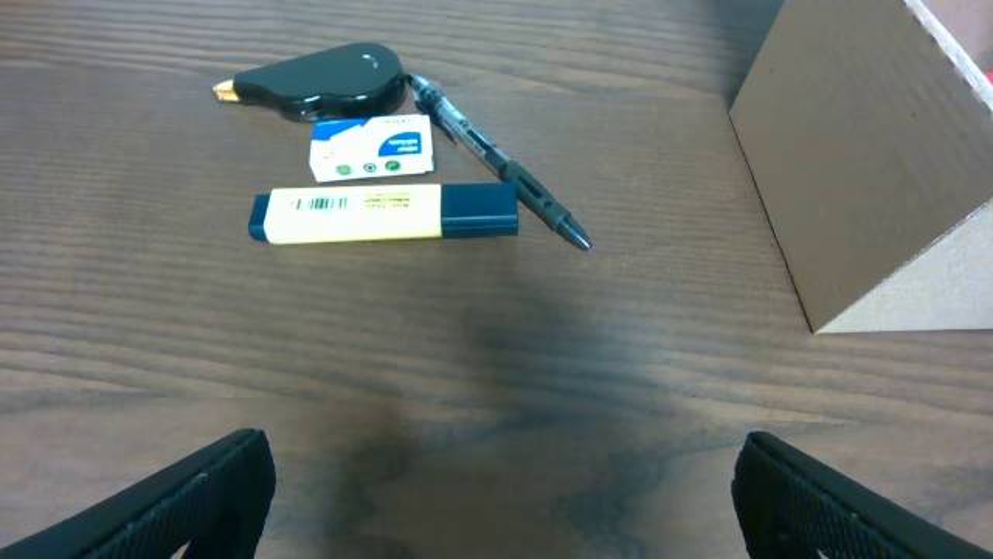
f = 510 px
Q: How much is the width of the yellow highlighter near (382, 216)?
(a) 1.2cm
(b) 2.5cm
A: (b) 2.5cm
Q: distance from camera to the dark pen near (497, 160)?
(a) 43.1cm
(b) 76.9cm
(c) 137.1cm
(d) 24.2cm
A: (d) 24.2cm
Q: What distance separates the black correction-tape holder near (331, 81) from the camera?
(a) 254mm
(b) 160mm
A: (a) 254mm
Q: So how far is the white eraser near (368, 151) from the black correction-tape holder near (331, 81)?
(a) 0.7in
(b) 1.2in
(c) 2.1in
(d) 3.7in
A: (c) 2.1in
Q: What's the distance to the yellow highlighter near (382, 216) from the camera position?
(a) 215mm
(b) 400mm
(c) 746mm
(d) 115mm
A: (a) 215mm
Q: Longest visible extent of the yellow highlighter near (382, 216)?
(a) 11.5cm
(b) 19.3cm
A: (a) 11.5cm
